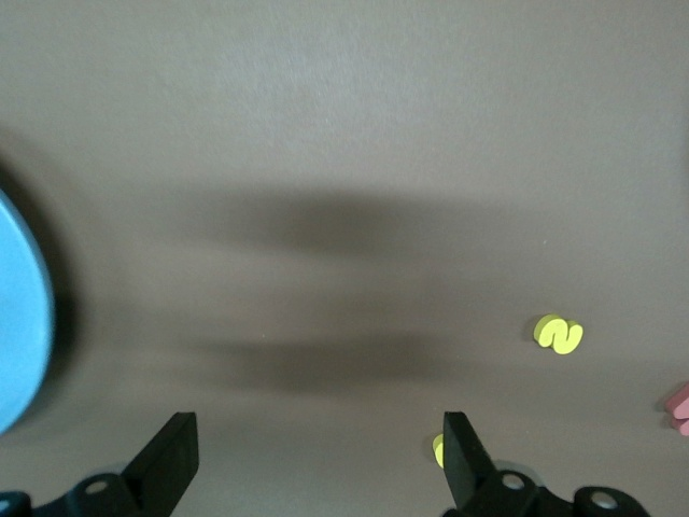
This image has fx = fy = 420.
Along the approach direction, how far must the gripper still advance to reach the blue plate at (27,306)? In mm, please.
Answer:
55 mm.
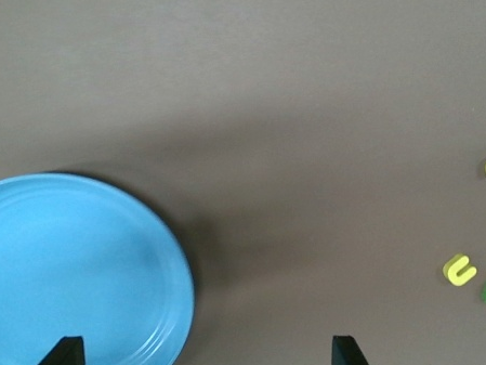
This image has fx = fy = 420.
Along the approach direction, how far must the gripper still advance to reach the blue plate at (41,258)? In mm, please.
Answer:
150 mm.
